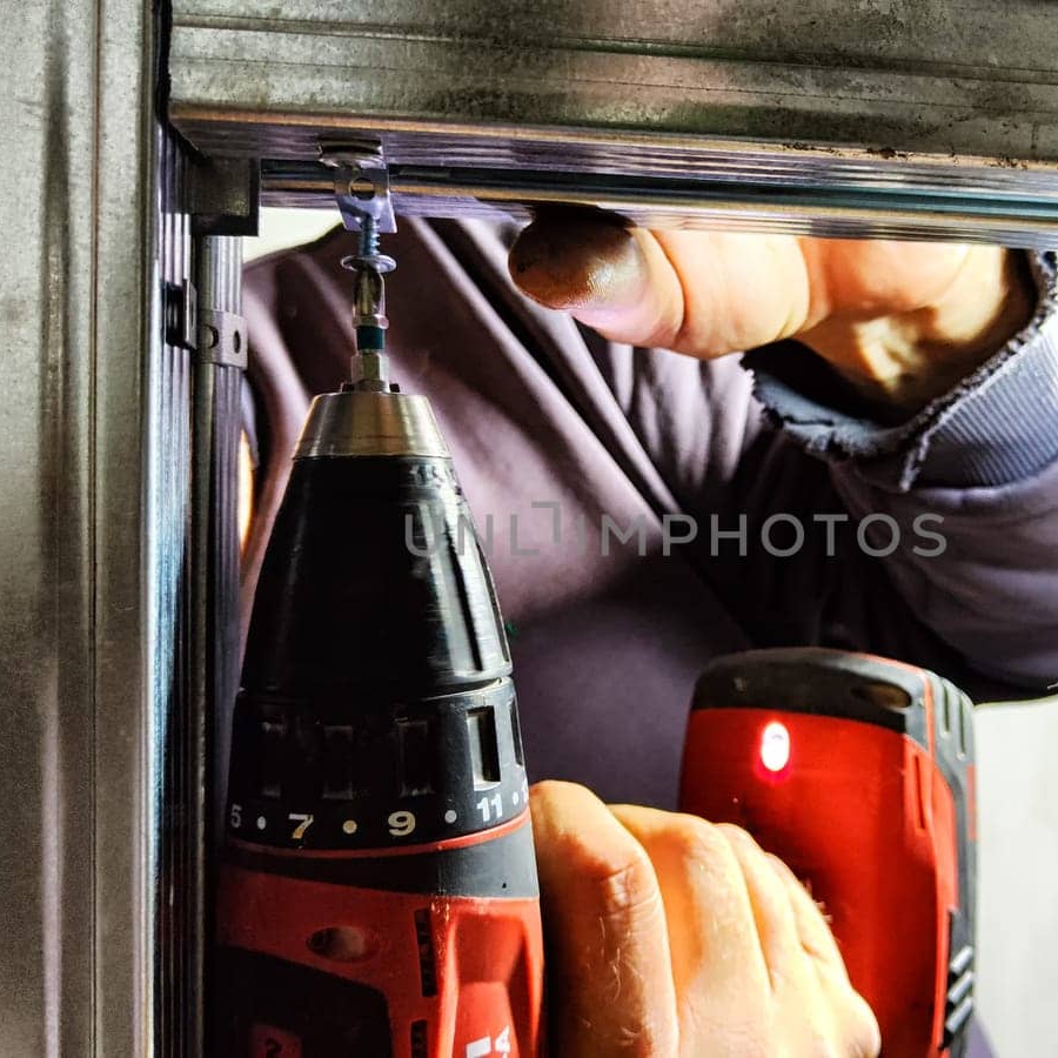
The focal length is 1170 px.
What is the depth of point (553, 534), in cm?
38.7
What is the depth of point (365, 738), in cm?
26.4
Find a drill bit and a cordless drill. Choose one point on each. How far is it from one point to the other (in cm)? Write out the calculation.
Drill bit: at (369, 254), depth ≈ 28.2 cm
Cordless drill: at (373, 761), depth ≈ 26.6 cm
Difference across the image ≈ 11.9 cm
Depth difference = 28.2 − 26.6 = 1.6 cm
Distance = √(difference across the image² + depth difference²) = √(11.9² + 1.6²) = 12.0 cm
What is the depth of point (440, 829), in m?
0.27
